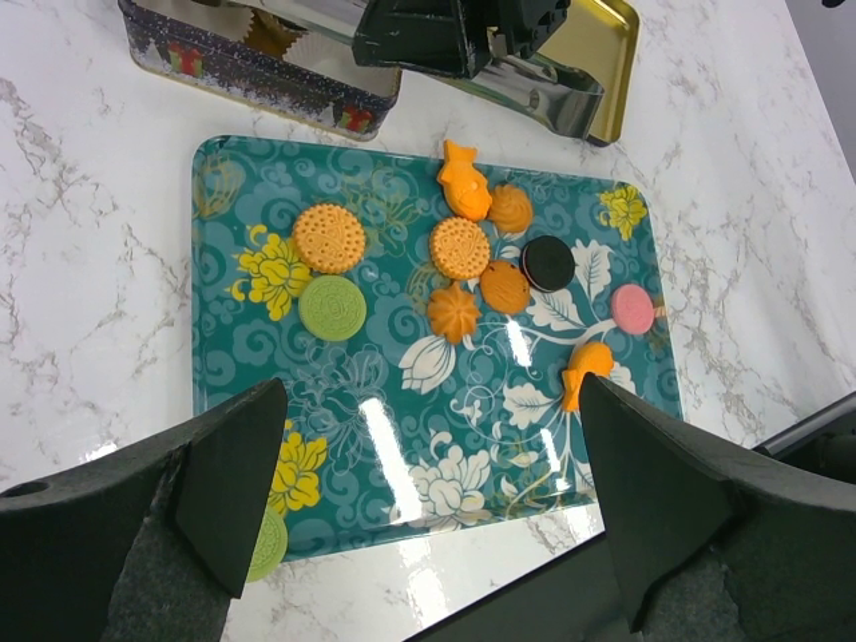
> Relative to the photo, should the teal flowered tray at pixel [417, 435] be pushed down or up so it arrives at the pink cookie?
up
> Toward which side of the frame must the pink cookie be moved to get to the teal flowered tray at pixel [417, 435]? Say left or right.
left
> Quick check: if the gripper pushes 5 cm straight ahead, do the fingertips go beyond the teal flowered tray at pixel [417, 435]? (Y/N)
N
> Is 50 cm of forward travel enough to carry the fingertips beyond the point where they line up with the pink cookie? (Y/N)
Y
